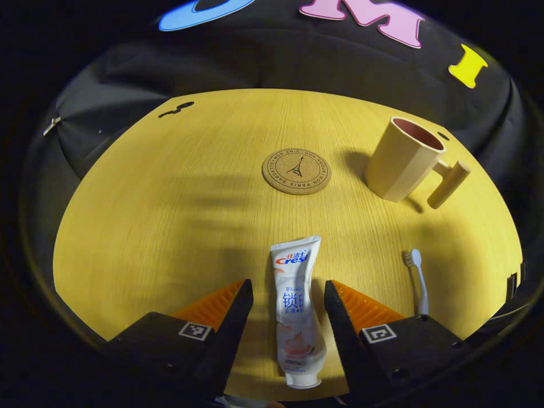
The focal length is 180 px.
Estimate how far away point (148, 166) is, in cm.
20.9
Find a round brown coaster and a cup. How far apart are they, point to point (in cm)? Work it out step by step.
Round brown coaster: at (296, 170), depth ≈ 22.6 cm
Cup: at (409, 152), depth ≈ 15.0 cm
Difference in the image plane ≈ 11.5 cm
Depth difference = 22.6 - 15.0 = 7.6 cm
Straight-line distance = √(difference in the image plane² + depth difference²) = √(11.5² + 7.6²) = 13.8 cm
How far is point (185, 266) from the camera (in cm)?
14.1
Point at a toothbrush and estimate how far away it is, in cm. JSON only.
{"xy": [414, 255], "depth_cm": 16.0}
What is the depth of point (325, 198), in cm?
20.7
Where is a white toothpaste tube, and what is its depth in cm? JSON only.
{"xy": [301, 343], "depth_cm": 9.3}
